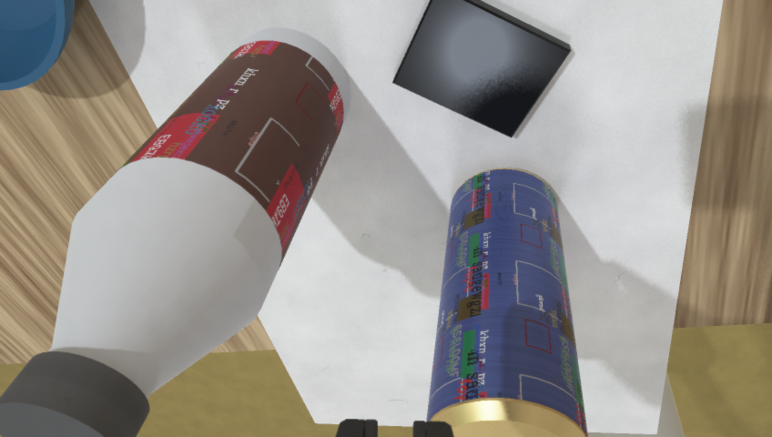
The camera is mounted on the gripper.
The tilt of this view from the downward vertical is 40°.
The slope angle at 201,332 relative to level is 65°.
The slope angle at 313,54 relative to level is 89°.
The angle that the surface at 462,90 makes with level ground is 0°.
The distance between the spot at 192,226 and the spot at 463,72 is 14 cm.
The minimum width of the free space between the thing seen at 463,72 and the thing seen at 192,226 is 2 cm.
